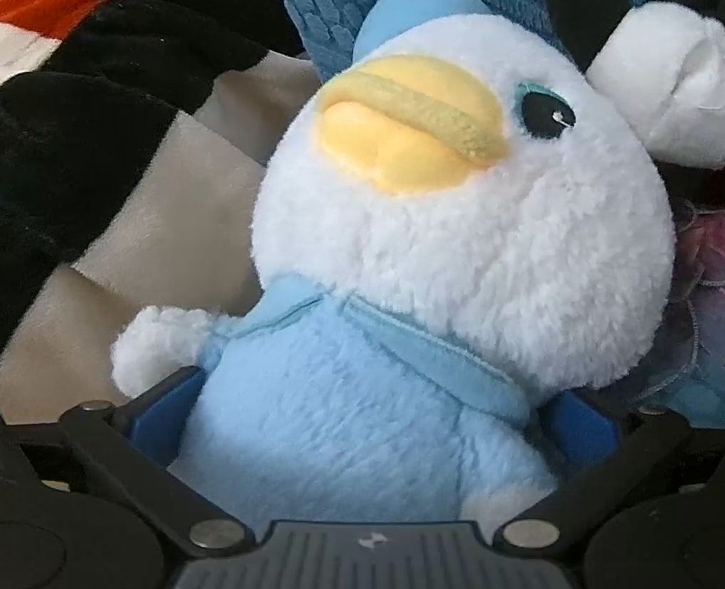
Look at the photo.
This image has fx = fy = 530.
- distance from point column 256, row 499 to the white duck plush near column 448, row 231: 6.6cm
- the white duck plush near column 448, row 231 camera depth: 11.0cm
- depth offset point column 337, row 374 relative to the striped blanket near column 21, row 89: -5.6cm
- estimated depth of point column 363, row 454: 9.5cm
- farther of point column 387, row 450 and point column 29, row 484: point column 387, row 450
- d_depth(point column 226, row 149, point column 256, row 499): 10.6cm
